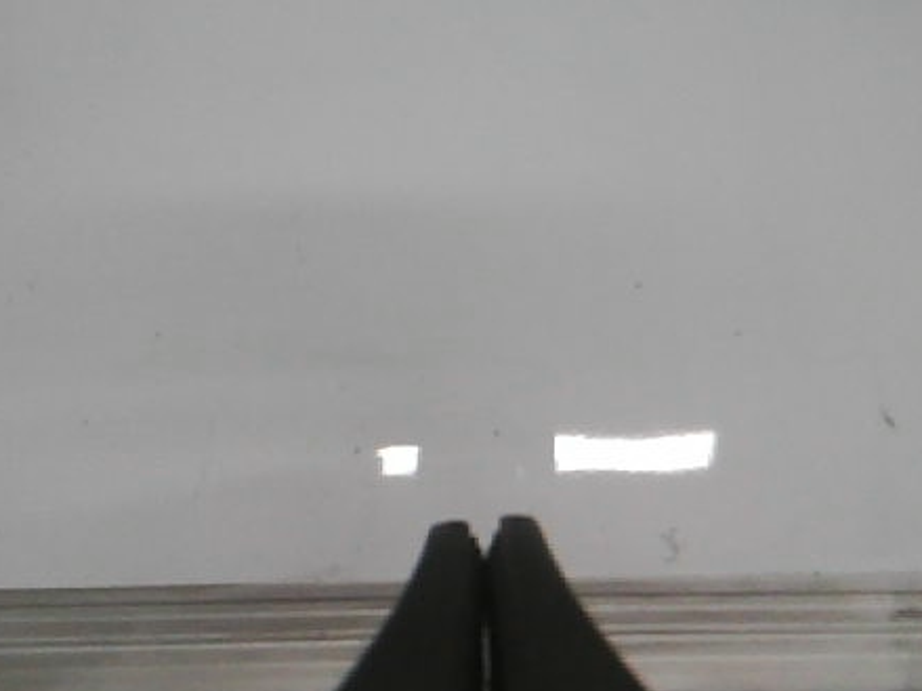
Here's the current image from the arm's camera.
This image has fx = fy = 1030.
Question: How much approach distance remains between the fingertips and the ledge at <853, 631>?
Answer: 3.3 cm from the fingertips.

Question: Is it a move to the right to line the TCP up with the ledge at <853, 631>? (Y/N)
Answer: Y

